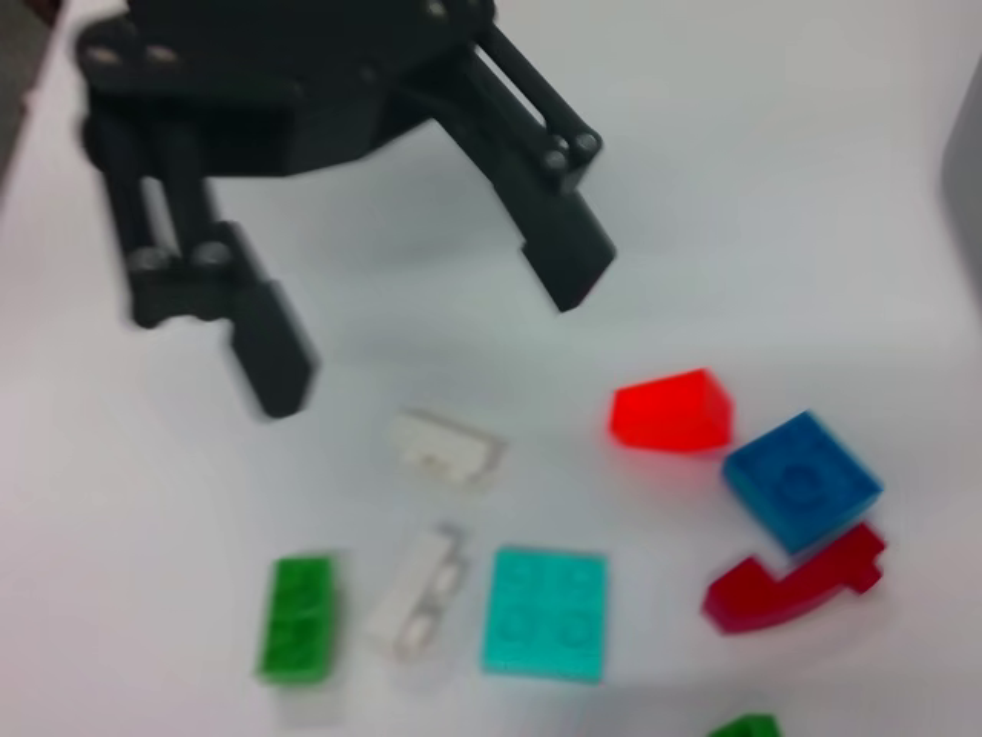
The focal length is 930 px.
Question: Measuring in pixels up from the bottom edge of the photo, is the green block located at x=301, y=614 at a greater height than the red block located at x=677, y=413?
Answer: No.

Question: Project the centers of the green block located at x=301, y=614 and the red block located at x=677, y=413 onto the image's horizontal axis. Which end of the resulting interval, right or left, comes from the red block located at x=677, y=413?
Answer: Right.

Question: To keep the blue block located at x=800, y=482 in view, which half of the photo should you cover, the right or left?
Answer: Left.

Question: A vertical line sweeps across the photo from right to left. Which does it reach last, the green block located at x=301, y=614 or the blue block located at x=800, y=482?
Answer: The green block.

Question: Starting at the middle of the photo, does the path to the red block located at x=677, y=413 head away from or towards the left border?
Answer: Away from.

